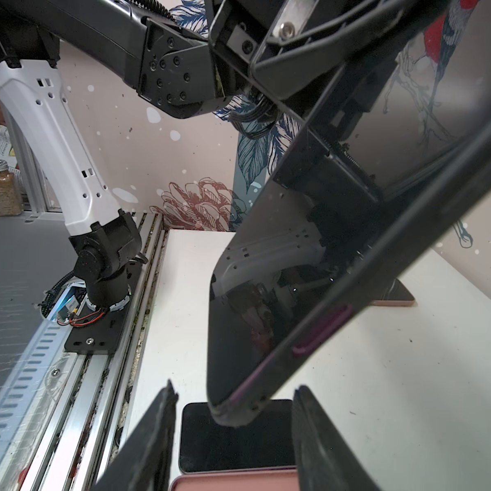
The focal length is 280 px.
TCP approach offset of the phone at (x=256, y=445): 122 mm.
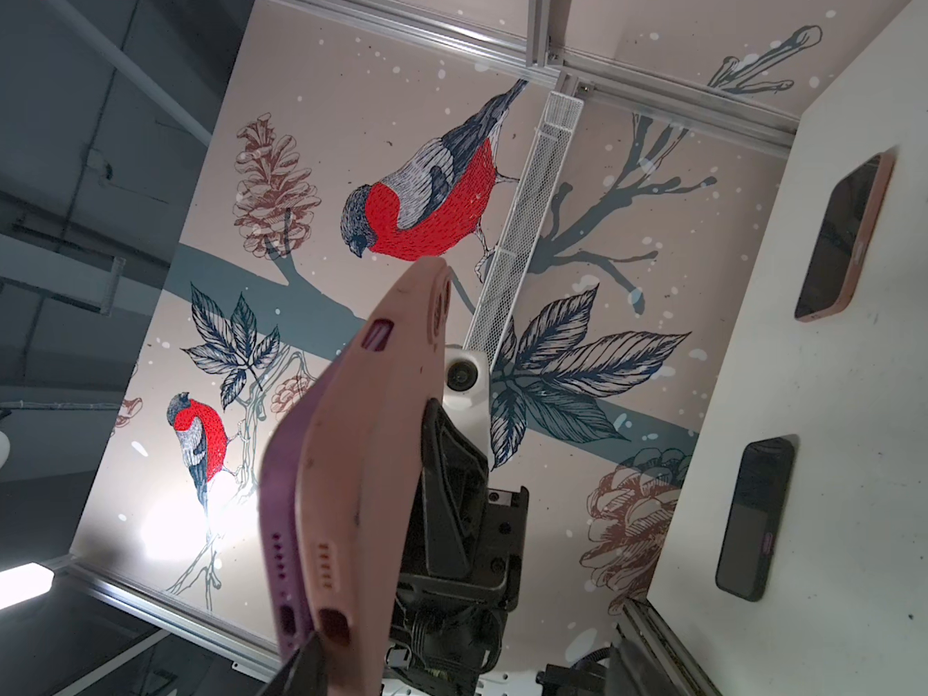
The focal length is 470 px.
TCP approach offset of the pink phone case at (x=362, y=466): 12 mm.
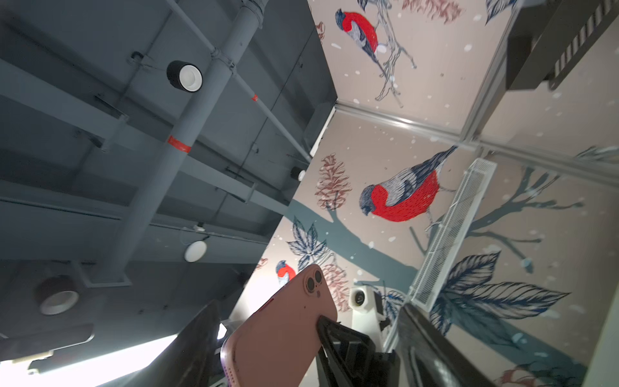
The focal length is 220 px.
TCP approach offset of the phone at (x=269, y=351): 47 mm.
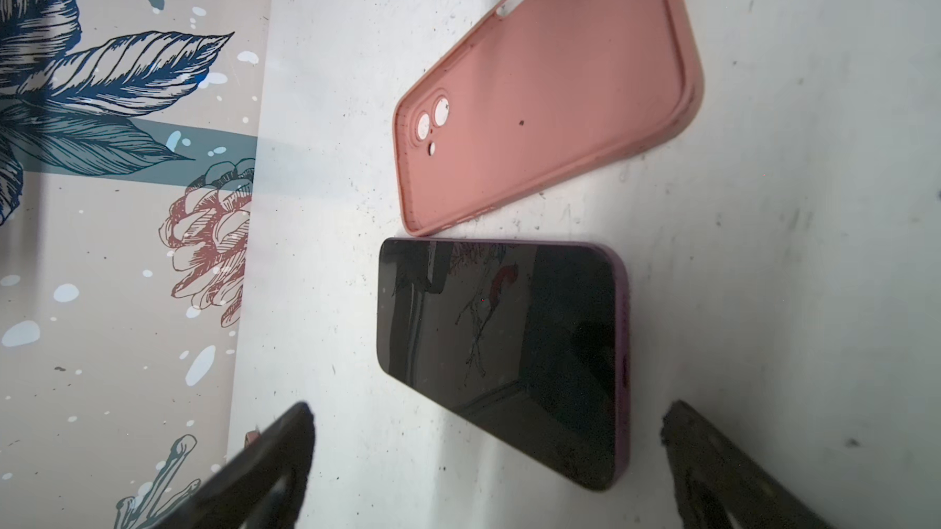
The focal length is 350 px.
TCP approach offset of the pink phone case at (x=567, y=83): 74 mm.
